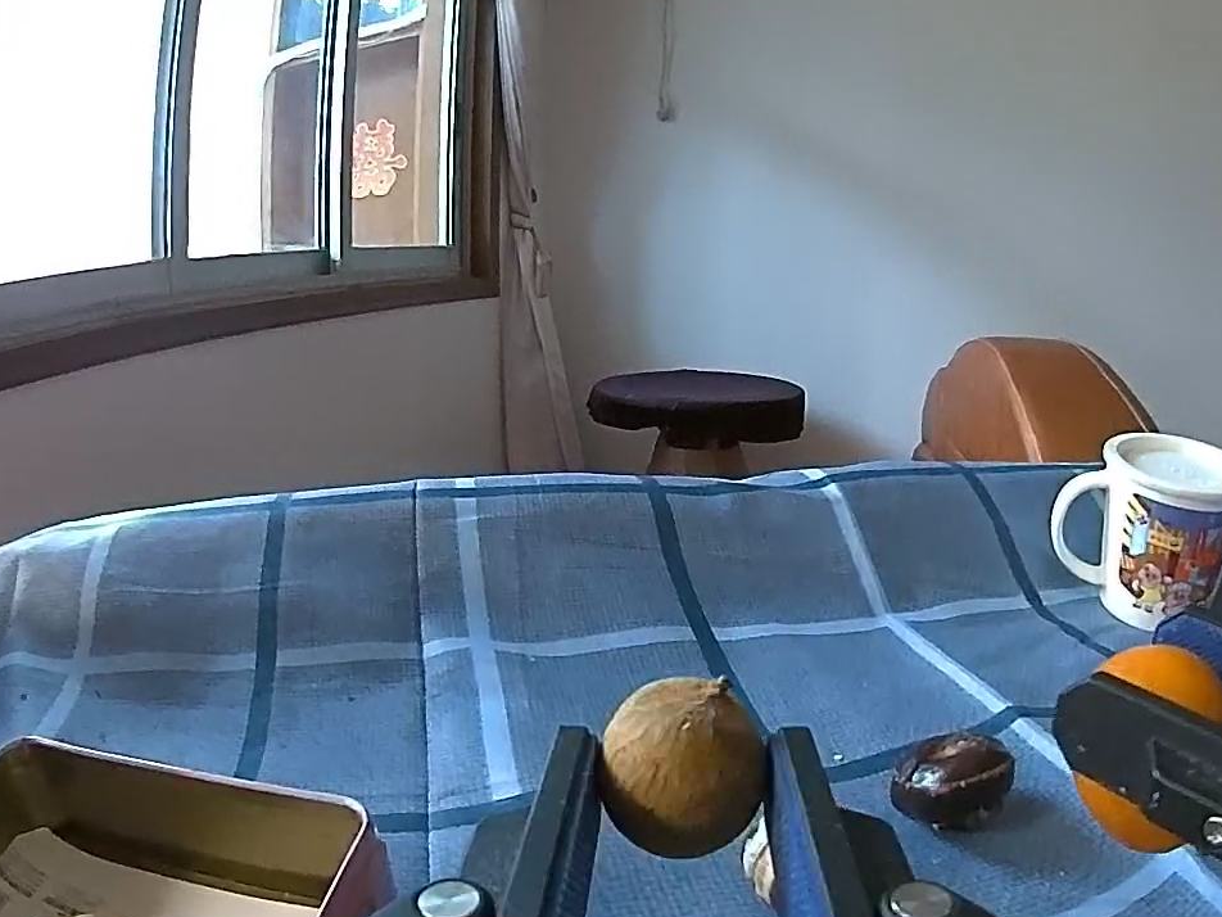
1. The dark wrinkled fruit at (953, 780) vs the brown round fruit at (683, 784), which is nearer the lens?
The brown round fruit
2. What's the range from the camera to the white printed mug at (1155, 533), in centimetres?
37.8 centimetres
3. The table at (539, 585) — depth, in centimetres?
38.2 centimetres
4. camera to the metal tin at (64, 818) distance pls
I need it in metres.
0.204 metres
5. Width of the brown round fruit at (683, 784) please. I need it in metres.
0.025 metres
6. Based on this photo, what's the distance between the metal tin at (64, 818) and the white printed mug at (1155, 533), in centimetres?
52.1 centimetres
